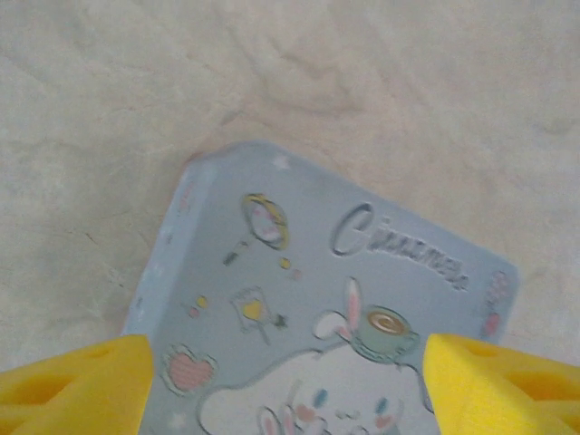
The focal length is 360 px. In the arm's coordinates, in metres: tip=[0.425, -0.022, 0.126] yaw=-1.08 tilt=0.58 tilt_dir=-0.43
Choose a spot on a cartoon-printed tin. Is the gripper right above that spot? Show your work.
Cartoon-printed tin: pixel (293, 294)
Going straight down, the gripper lands at: (244, 314)
Offset right in the picture ~ 0.018 m
Offset up in the picture ~ 0.004 m
Picture right, in the arm's axes = (cos(yaw), sin(yaw)) = (cos(-1.08), sin(-1.08)) = (0.471, -0.882)
Picture up, in the arm's axes = (-sin(yaw), cos(yaw)) = (0.882, 0.471)
Move = offset right * picture right + offset up * picture up = 0.018 * (0.471, -0.882) + 0.004 * (0.882, 0.471) = (0.012, -0.014) m
New position = tip + move = (0.425, -0.022) + (0.012, -0.014) = (0.437, -0.036) m
Length of the move = sqrt(0.012**2 + (-0.014)**2) = 0.018 m
Lined up (within 0.02 m)? 0.018 < 0.02, so yes
